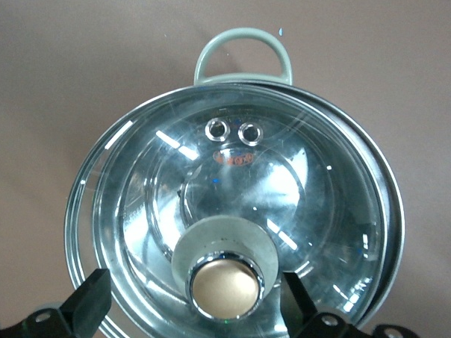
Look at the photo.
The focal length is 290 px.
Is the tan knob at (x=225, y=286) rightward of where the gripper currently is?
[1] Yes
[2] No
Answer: 1
